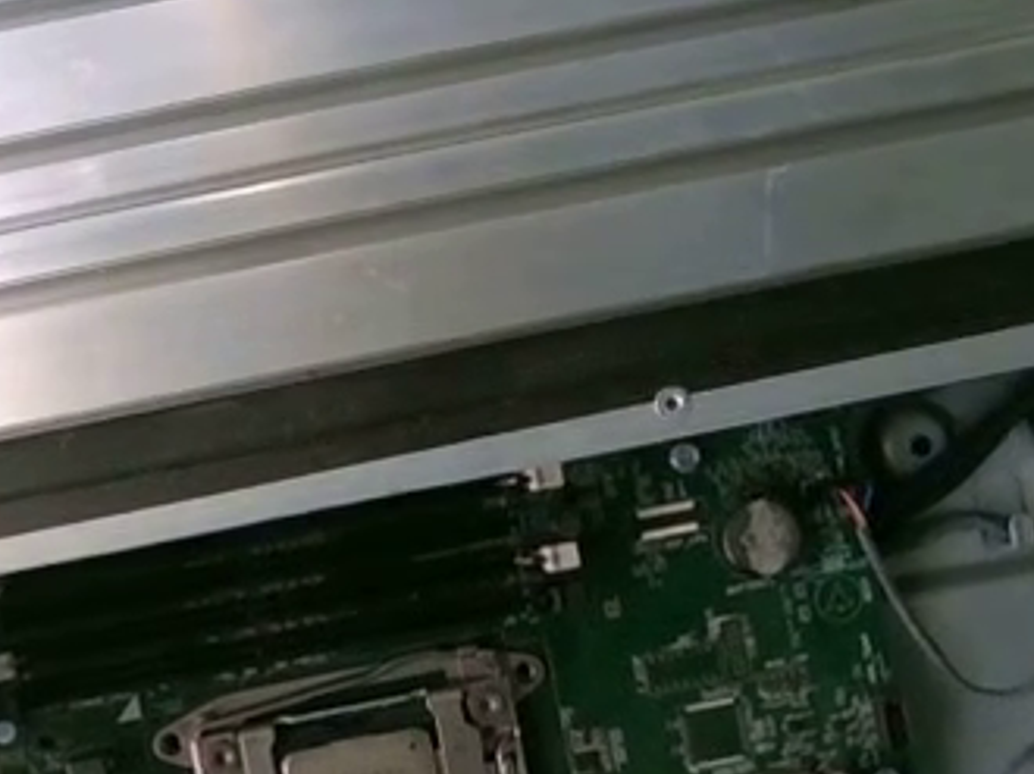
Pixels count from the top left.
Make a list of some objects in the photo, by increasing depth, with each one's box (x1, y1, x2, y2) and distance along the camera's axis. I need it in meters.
1. black RAM slot: [19, 589, 523, 705], 0.320 m
2. black RAM slot: [16, 577, 526, 674], 0.320 m
3. black RAM slot: [3, 542, 520, 658], 0.321 m
4. black RAM slot: [13, 486, 511, 611], 0.322 m

